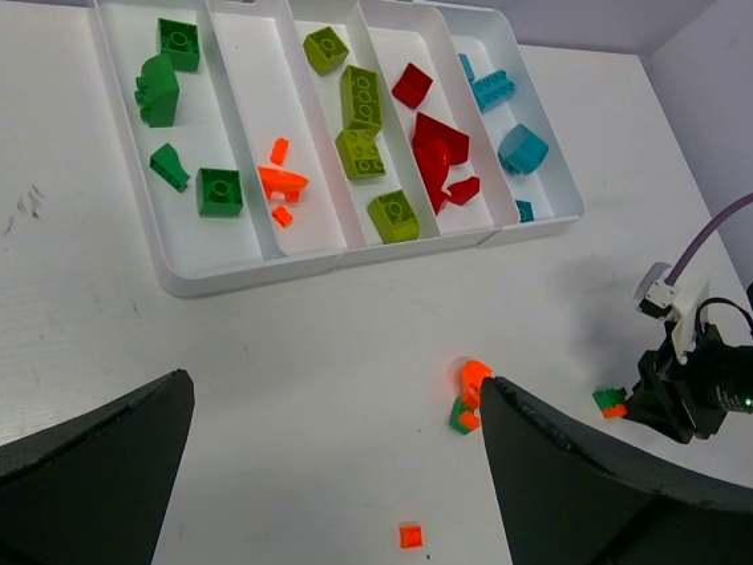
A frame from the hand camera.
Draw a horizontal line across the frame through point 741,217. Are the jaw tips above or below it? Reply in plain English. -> In the frame, the jaw tips are below point 741,217.
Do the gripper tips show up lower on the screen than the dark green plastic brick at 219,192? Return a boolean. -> True.
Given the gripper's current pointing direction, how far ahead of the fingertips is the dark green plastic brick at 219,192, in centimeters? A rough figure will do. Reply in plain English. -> Moving straight along its axis, the tool tip reaches the level of the dark green plastic brick at 219,192 after 27 centimeters.
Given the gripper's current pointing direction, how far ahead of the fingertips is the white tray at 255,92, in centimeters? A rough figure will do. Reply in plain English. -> Moving straight along its axis, the tool tip reaches the level of the white tray at 255,92 after 38 centimeters.
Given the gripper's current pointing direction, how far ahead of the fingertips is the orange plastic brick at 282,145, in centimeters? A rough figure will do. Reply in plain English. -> Moving straight along its axis, the tool tip reaches the level of the orange plastic brick at 282,145 after 33 centimeters.
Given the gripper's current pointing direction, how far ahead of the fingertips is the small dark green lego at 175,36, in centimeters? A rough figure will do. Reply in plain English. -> Moving straight along its axis, the tool tip reaches the level of the small dark green lego at 175,36 after 38 centimeters.
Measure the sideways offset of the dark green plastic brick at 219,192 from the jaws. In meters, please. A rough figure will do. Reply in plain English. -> To line the gripper up with the dark green plastic brick at 219,192, it needs to move 0.11 meters left.
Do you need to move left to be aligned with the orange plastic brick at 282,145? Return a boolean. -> True
